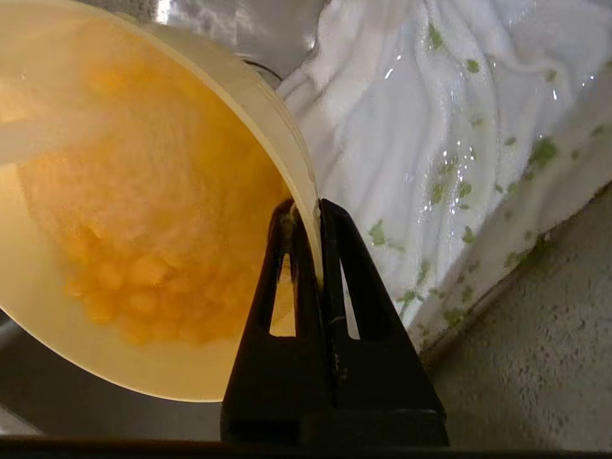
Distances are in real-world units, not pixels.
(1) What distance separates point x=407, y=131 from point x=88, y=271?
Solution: 10.0 inches
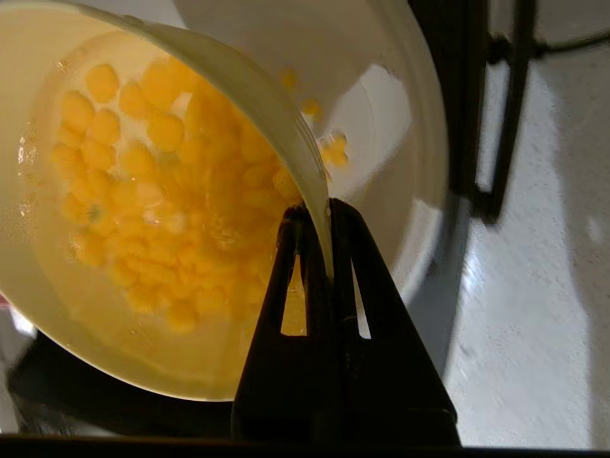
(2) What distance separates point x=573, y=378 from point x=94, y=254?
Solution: 14.2 inches
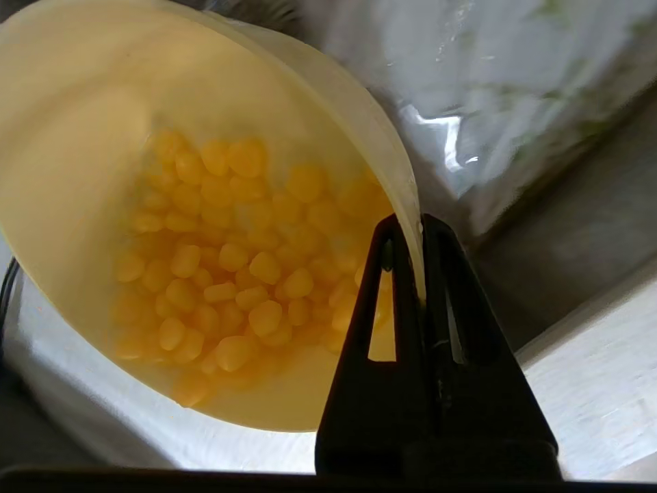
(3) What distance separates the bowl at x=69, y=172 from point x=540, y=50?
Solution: 14.2 inches
